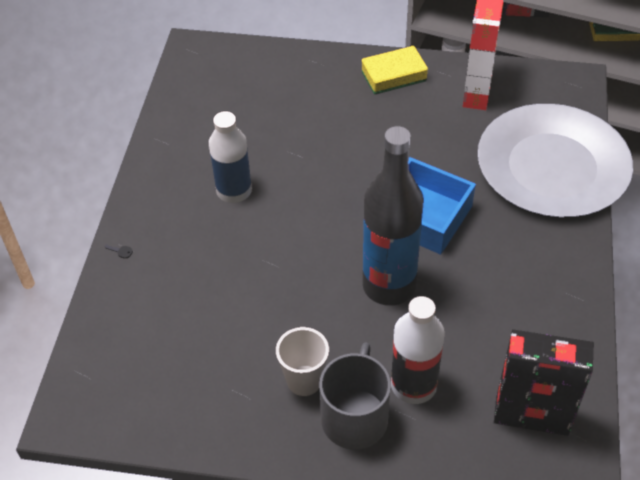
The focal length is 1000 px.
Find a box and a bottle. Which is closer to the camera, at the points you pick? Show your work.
Box: pixel (482, 53), depth ≈ 153.7 cm
Bottle: pixel (392, 225), depth ≈ 125.5 cm
Compare the depths: 125.5 < 153.7
Closer to the camera: bottle
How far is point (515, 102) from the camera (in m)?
1.638
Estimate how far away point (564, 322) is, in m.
1.372
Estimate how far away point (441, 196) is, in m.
1.513
